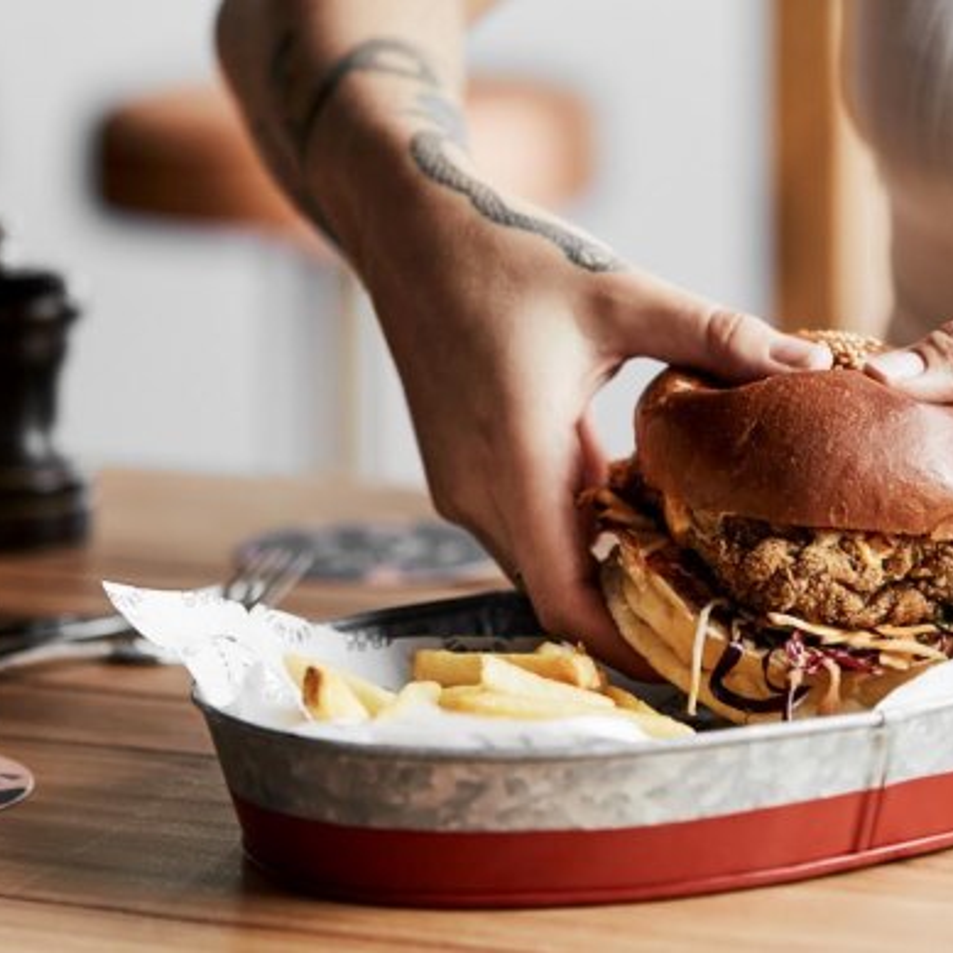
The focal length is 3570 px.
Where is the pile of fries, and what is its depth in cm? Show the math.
Location: (478, 687)
Endpoints: (292, 677), (689, 726)
Size in pixels = sqrt((689 - 292)^2 + (726 - 677)^2) = 400 px
True size ≈ 10.9 cm
Depth = focal length * true size / size in pixels = 3570 * 10.9 / 400 = 97.3 cm
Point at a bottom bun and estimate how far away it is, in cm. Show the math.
Location: (745, 677)
Endpoints: (603, 591), (873, 706)
Size in pixels = sqrt((873 - 603)^2 + (706 - 591)^2) = 293 px
True size ≈ 8.6 cm
Depth = focal length * true size / size in pixels = 3570 * 8.6 / 293 = 104.8 cm
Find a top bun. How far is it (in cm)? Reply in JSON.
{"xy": [829, 454], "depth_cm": 100.4}
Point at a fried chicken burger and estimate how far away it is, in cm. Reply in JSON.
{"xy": [804, 535], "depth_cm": 101.6}
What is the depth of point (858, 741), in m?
0.94
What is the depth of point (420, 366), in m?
1.17
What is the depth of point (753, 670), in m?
1.01
